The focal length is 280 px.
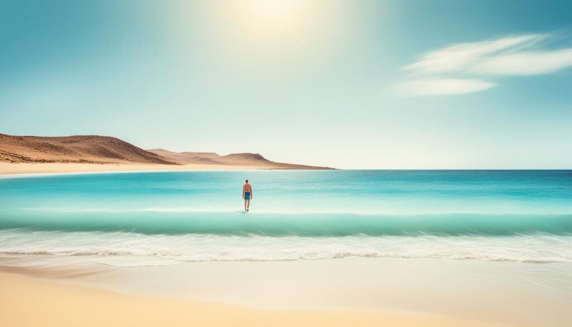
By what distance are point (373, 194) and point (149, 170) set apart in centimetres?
5890

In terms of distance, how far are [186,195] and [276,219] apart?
11498mm

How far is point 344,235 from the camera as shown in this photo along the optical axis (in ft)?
25.9

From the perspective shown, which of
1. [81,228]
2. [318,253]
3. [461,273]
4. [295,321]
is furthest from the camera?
[81,228]

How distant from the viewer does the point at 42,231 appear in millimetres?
8008

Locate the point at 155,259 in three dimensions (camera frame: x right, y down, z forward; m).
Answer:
(-2.62, 1.92, 5.57)

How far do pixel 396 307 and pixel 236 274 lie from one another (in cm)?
253

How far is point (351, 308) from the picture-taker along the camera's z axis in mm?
3549

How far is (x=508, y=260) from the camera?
5.58 m

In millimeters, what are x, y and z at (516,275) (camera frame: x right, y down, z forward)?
(3923, 1907, 4730)

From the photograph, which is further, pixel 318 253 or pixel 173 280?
pixel 318 253

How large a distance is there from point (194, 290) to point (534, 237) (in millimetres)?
9074

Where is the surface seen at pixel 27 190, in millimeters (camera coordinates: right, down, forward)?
(-17066, 1804, 18359)

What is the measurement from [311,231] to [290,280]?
4.05 metres

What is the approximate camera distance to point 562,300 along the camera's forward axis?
152 inches

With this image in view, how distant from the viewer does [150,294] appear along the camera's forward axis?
3906 millimetres

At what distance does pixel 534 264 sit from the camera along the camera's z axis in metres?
5.36

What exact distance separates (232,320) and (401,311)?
209 cm

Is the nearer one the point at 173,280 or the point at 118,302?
the point at 118,302

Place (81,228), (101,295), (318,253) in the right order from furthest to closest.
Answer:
(81,228)
(318,253)
(101,295)

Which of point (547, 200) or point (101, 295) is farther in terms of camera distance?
point (547, 200)

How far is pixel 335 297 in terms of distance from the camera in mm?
3875

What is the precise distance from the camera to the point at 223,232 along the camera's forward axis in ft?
26.5
